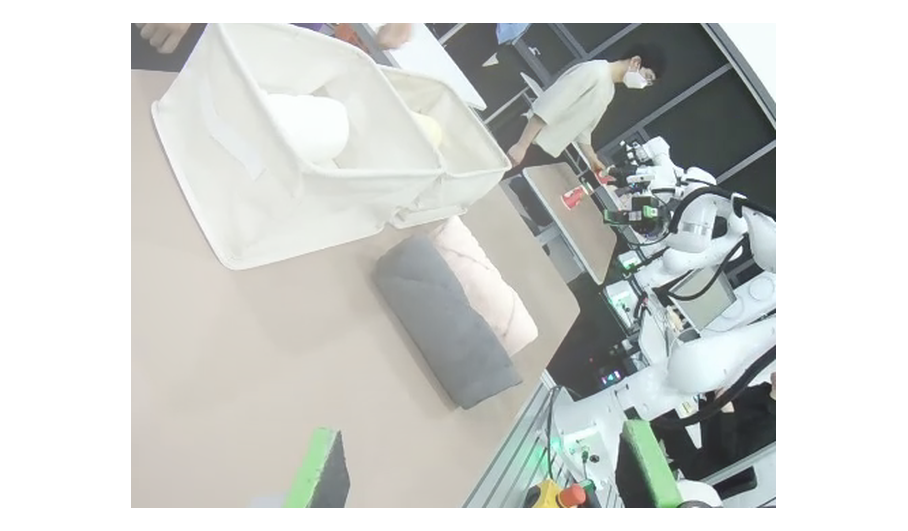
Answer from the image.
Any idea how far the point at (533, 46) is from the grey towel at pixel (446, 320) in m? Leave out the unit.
4.609
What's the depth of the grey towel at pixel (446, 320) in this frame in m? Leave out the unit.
0.551
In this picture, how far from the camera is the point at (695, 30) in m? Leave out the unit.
3.752
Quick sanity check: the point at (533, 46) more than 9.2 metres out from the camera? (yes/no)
no
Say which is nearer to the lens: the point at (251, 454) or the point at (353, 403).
point at (251, 454)
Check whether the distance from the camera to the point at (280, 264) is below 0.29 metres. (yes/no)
no
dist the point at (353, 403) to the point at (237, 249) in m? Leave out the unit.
0.182
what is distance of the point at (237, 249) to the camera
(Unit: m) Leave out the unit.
0.426
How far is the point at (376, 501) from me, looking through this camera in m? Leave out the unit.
0.404
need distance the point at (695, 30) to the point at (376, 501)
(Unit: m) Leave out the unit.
4.666
